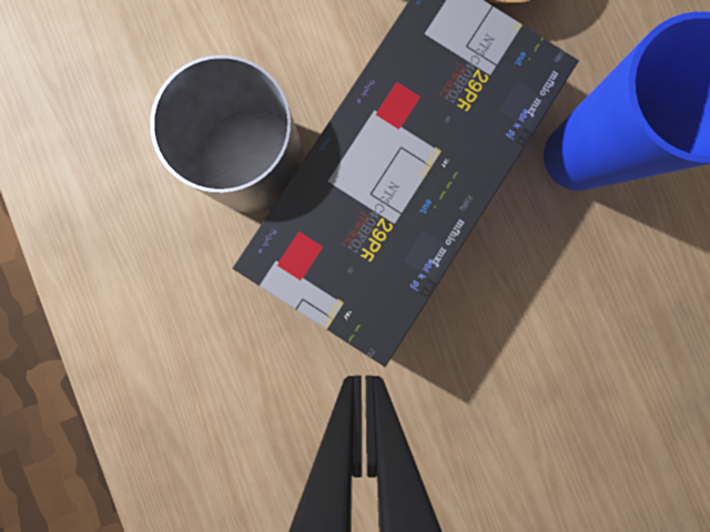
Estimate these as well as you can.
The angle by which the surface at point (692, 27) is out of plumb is 6°.
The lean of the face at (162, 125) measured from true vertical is 0°.
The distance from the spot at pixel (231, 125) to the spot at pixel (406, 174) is 12 cm.
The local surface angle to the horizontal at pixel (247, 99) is 89°.
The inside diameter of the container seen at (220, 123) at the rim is 7 cm.
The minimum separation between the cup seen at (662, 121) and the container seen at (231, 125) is 15 cm.
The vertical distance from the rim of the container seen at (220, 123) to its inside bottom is 6 cm.
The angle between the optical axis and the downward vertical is 2°.
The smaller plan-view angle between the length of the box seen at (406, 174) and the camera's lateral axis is 57°.
